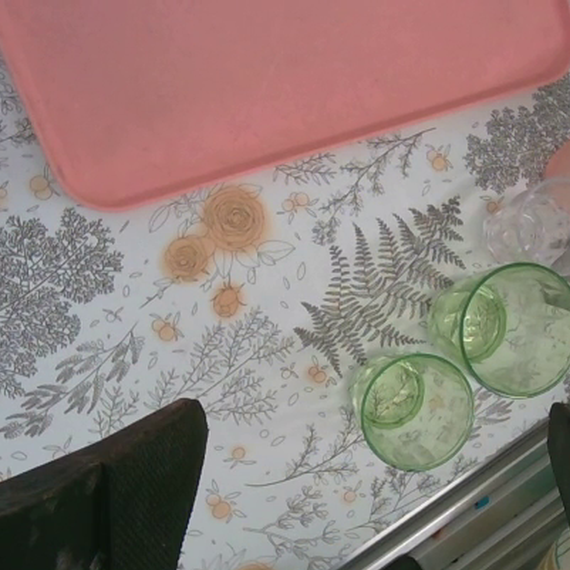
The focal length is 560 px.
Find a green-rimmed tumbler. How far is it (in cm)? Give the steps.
Pixel: (509, 323)
Edge pixels: (471, 371), (554, 273)
Apparent span = √((554 − 471)² + (371 − 273)²) = 128 px
Real span ≈ 8.0 cm
Depth = focal length × real span / apparent span = 560 × 8.0 / 128 = 35.0 cm
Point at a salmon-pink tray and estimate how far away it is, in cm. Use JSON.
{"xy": [155, 98], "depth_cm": 35.7}
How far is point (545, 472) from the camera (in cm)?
45.7
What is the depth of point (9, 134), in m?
0.343
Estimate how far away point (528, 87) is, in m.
0.413
